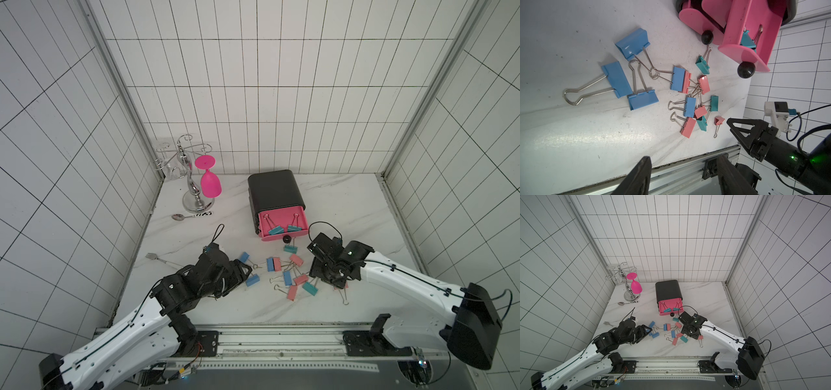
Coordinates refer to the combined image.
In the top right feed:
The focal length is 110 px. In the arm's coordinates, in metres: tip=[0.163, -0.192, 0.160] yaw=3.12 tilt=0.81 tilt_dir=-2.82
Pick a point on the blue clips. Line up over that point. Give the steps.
Blue clips: pixel (618, 79)
Spot straight below the gripper: (623, 115)
Gap right in the image ≈ -0.004 m
Gap up in the image ≈ 0.060 m
Image right, in the arm's axes = (cos(yaw), sin(yaw)) = (cos(3.12), sin(3.12)) = (-1.000, 0.022)
Image up, in the arm's axes = (-sin(yaw), cos(yaw)) = (-0.022, -1.000)
Move = gap right × image right + gap up × image up = -0.004 × (-1.000, 0.022) + 0.060 × (-0.022, -1.000) = (0.003, -0.060) m
Goal = tip + move = (0.163, -0.192) + (0.003, -0.060) = (0.166, -0.252) m
Distance to move = √(0.003² + (-0.060)²) = 0.060 m
Lined up before moving (within 0.02 m)? 0.060 ≥ 0.02, so no
